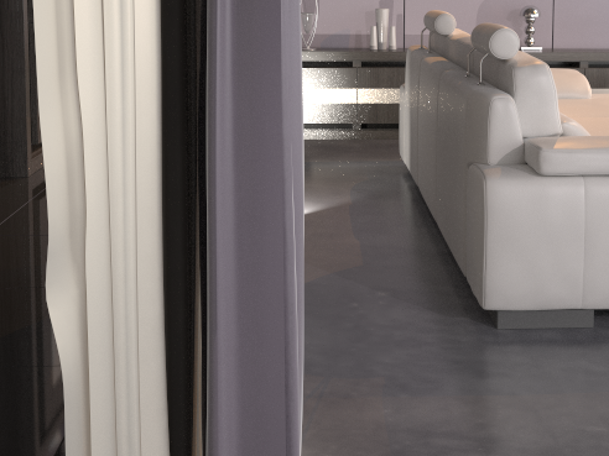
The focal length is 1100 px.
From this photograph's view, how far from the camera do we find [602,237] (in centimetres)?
308

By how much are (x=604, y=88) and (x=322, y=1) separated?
1.91 metres

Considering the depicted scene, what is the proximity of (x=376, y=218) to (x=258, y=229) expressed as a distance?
10.3 ft

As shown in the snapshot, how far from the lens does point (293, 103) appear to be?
1.66 metres

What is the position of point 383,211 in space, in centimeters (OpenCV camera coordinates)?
(34, -7, 476)

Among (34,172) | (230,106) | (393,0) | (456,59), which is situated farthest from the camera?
(393,0)

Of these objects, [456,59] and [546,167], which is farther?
[456,59]

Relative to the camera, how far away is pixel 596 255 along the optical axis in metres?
3.09

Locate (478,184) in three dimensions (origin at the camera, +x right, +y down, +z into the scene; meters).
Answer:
(0.50, -0.12, 3.14)

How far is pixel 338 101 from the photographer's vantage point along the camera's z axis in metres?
6.80

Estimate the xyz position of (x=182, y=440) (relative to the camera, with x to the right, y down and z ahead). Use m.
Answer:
(-0.19, 0.33, 1.79)

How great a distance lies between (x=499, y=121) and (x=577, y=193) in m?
0.32

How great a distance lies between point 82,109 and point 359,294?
2.48 metres

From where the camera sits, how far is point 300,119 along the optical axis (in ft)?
5.51

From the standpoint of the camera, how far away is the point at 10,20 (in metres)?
3.82

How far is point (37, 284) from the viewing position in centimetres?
260

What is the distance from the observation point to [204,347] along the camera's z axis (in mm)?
2059

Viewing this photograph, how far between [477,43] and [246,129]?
7.30 feet

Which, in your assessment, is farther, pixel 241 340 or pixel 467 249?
pixel 467 249

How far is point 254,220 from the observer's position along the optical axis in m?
1.52

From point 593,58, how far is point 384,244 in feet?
10.4

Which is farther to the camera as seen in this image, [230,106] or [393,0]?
[393,0]

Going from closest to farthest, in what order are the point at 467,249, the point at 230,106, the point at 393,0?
1. the point at 230,106
2. the point at 467,249
3. the point at 393,0
